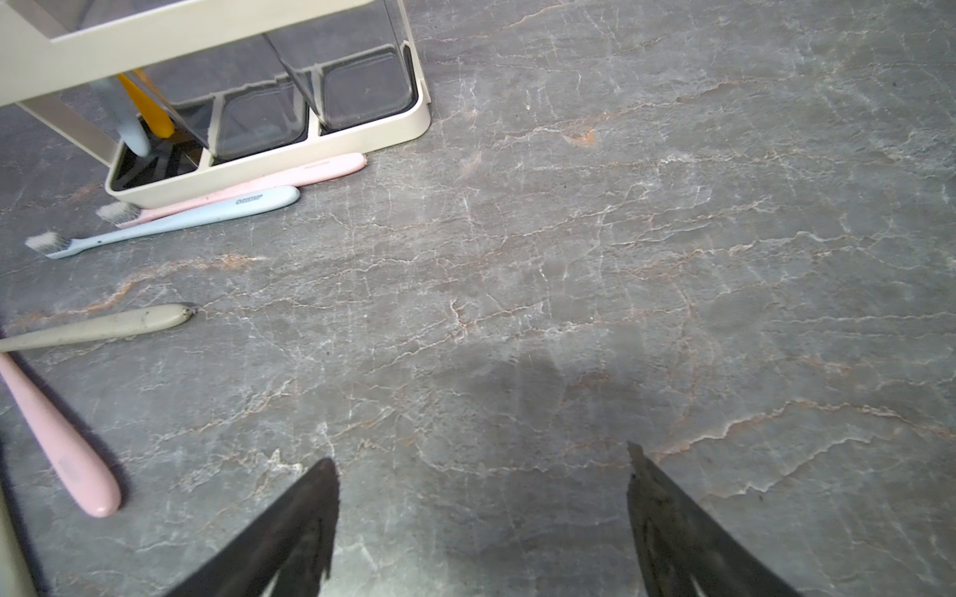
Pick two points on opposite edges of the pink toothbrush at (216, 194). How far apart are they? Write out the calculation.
Actual size ≈ 18.4 cm
Endpoints: (103, 219), (366, 163)
Size in the image = sqrt((366 - 103)^2 + (219 - 163)^2) = 269 px
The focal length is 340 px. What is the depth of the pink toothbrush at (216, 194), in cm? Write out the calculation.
Distance = focal length * actual size / size in the image = 340 * 18.4 / 269 = 23.3 cm
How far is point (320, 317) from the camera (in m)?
0.194
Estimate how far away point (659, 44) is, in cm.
25.1
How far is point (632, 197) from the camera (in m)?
0.201
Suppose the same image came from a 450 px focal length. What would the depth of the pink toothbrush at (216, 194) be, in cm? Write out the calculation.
Distance = focal length * actual size / size in the image = 450 * 18.4 / 269 = 30.8 cm
